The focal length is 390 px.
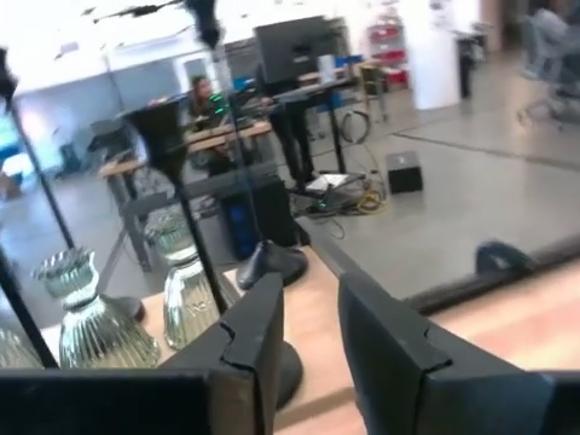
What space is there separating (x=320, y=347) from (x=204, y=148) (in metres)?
2.801

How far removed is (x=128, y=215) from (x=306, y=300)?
275.2 cm

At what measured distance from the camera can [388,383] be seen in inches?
2.89

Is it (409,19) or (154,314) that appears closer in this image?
(154,314)

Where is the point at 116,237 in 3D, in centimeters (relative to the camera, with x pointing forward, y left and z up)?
(381.6, 172.2, -19.9)

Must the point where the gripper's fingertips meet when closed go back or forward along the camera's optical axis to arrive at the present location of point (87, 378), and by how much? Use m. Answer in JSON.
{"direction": "back", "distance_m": 0.075}

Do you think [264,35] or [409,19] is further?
[409,19]

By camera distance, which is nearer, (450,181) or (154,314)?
(154,314)

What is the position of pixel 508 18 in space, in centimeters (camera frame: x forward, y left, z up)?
(577.5, -316.7, 288.9)

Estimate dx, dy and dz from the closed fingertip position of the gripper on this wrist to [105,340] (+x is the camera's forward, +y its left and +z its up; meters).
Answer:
(0.148, 0.131, -0.063)

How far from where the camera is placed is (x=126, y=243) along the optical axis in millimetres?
3645

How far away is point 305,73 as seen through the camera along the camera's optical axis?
3.147 m

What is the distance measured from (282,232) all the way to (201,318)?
249.2 centimetres

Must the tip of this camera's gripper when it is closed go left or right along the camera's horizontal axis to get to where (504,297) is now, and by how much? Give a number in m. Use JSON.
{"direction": "right", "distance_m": 0.261}

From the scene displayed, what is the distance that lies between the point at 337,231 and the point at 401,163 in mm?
946

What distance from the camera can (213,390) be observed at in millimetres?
36

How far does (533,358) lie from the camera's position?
398 millimetres

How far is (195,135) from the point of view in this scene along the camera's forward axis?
2966 millimetres

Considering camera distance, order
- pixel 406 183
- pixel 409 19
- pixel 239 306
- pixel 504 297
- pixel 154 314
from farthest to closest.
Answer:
pixel 409 19 → pixel 406 183 → pixel 504 297 → pixel 154 314 → pixel 239 306

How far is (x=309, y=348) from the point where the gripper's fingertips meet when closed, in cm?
16.6

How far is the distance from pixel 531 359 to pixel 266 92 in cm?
307.7

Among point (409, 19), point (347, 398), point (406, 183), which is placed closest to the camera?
point (347, 398)

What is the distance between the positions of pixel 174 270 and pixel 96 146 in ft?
9.576

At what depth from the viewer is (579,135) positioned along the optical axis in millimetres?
3623

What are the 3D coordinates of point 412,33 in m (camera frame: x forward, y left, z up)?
(5.617, -1.738, 2.617)

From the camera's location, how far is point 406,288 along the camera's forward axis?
205.9 centimetres

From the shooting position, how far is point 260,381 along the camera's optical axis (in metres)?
0.065
